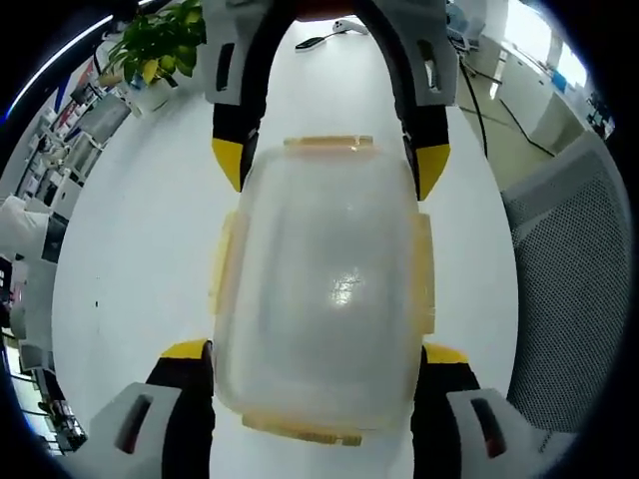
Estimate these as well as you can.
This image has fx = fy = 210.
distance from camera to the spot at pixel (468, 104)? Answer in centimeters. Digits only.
127.6
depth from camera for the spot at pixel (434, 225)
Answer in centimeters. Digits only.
17.8
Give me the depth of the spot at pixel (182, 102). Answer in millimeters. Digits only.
386
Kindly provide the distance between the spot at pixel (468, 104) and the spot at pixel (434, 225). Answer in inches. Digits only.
86.6
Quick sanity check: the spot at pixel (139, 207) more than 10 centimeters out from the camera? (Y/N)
Y.
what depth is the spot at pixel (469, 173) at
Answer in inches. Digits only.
7.5
